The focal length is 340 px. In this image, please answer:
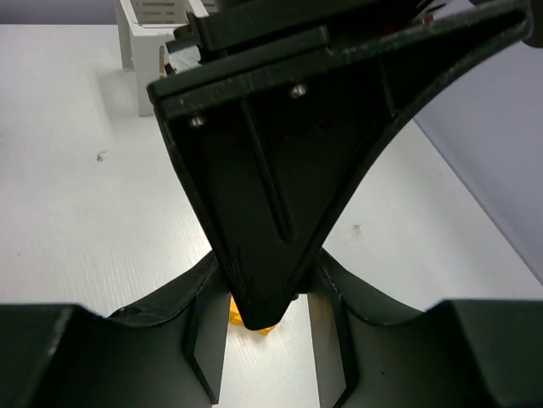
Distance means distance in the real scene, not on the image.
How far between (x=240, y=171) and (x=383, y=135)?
4.1 centimetres

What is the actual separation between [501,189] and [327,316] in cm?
61.0

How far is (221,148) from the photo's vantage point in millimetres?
92

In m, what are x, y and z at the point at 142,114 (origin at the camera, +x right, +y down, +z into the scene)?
(-0.181, -0.126, 0.476)

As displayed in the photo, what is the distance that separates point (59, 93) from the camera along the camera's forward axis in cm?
46.5

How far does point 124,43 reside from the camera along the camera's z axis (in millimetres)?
479

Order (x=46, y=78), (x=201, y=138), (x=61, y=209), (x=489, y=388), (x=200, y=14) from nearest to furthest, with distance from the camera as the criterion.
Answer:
(x=489, y=388) < (x=201, y=138) < (x=61, y=209) < (x=200, y=14) < (x=46, y=78)

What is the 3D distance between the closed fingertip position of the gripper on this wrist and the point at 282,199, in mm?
53

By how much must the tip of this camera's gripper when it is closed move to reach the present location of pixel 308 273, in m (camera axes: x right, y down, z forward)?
(0.015, 0.005, -0.025)

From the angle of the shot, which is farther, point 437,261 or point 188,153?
point 437,261

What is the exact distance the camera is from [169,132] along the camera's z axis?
0.09 m

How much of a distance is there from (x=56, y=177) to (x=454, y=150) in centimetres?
64.8

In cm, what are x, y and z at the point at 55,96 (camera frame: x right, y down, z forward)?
(-29.7, -14.8, 46.1)

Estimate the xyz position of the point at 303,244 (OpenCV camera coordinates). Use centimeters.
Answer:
(1.1, 1.3, 10.9)

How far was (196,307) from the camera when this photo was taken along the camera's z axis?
81 mm

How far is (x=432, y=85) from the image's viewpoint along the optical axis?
8.6 cm

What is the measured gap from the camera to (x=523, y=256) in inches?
21.41

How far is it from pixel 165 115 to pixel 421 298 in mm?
448

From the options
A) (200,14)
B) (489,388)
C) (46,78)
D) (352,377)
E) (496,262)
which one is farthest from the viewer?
(496,262)

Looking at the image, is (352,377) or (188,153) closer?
(352,377)

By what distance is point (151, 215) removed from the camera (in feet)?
1.32

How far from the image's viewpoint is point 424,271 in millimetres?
464

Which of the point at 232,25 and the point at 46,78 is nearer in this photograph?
the point at 232,25

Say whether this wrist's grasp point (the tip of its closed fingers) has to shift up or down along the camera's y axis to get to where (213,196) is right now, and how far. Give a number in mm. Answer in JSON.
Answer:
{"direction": "up", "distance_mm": 23}

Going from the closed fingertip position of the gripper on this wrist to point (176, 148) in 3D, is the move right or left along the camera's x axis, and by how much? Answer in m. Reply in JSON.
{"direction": "left", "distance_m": 0.024}

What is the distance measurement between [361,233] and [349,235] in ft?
0.07

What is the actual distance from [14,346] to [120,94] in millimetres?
529
